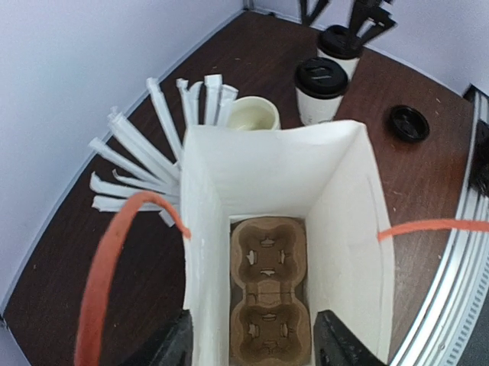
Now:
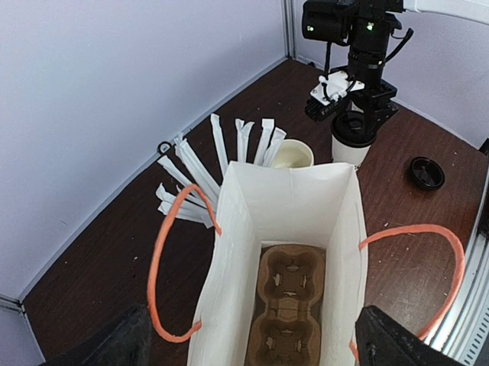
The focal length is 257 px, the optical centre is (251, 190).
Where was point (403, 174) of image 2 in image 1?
[383, 125]
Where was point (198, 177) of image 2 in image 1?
[144, 157]
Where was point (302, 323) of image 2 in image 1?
[286, 307]
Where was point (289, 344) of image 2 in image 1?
[273, 329]
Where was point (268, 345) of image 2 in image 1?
[251, 333]
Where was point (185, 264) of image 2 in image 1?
[151, 252]
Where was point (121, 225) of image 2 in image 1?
[81, 217]
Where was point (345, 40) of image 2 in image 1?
moved
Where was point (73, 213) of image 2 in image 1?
[32, 212]
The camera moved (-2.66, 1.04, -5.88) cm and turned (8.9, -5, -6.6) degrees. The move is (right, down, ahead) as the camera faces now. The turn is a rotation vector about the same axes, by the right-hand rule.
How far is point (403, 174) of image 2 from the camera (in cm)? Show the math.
In image 1: (383, 125)
Lens distortion: too large to triangulate
Depth ≈ 49.9 cm
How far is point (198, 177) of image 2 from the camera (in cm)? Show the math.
In image 1: (144, 157)
Lens distortion: too large to triangulate
Depth ≈ 34.6 cm
